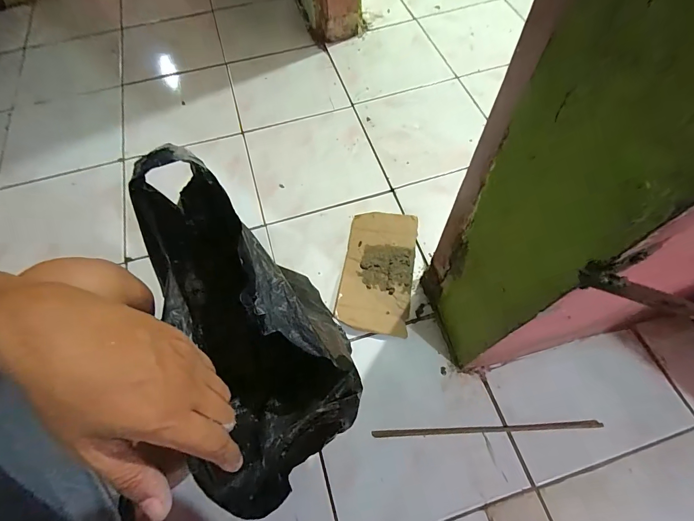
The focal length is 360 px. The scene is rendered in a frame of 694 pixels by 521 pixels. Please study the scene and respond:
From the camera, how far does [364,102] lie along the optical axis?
94.3 cm

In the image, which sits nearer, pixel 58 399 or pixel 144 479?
pixel 58 399

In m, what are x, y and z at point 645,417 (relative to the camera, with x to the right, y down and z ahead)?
(0.493, 0.259, 0.587)

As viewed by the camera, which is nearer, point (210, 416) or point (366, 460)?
point (210, 416)

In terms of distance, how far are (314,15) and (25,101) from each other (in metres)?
0.966

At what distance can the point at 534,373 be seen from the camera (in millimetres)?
616

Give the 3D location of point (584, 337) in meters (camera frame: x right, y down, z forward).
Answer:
(0.437, 0.142, 0.655)

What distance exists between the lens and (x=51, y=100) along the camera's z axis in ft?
3.624

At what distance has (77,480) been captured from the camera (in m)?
0.304

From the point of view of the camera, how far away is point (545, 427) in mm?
584

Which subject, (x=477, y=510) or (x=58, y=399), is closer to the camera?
(x=58, y=399)

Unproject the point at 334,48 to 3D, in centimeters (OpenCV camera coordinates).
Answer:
(-3.8, -64.2, 107.8)

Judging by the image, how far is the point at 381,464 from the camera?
0.567 meters

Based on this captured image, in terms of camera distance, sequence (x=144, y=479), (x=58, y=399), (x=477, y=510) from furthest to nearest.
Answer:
(x=477, y=510), (x=144, y=479), (x=58, y=399)

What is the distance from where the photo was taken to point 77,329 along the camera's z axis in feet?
0.657

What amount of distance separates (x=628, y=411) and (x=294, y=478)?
55.7 centimetres

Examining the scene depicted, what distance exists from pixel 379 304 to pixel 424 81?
0.664 meters

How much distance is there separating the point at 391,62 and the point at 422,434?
989 mm

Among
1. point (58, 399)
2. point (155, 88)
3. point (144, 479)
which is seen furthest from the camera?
point (155, 88)

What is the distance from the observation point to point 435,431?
58.3 cm

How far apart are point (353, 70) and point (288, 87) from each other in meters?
0.205

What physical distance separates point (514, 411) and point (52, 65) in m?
1.739

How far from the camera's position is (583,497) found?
537 mm
